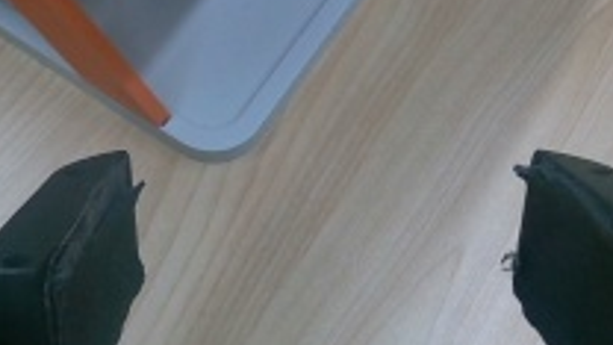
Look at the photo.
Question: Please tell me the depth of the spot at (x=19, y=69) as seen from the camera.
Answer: 10.3 inches

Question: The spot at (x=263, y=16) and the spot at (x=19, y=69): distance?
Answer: 4.1 inches

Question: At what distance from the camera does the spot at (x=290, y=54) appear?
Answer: 10.4 inches

